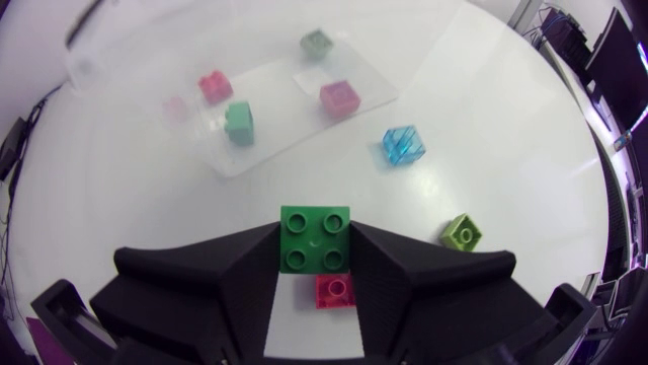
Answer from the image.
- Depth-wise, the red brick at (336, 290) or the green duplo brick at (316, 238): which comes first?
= green duplo brick
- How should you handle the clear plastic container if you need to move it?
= Slowly and level, so nothing spills.
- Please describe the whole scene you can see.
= A black two-fingered gripper holds a green studded brick above a white table. Other small bricks in red, pink, blue and greenish colours are scattered around, some of them in or behind a clear plastic container. Dark equipment and cables can be seen beyond the table's edge.
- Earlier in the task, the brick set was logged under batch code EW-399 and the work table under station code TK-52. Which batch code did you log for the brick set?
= The brick set was logged under batch code EW-399.
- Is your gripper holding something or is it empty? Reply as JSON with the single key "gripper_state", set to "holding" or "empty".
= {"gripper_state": "holding"}
